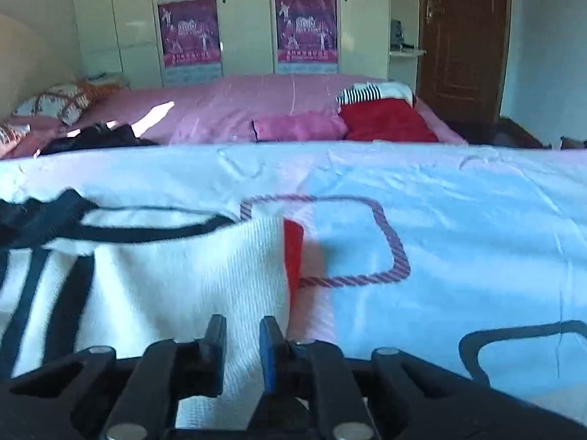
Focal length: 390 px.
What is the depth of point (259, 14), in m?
2.196
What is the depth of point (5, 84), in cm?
162.0
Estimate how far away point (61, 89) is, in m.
1.713
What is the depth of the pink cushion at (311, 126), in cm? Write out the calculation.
Physical size ≈ 27.0 cm
Edge pixels: (254, 128), (345, 125)
Size in pixels = sqrt((345 - 254)^2 + (128 - 125)^2) = 91 px
Depth = focal length * physical size / size in pixels = 390 * 27.0 / 91 = 115.7 cm
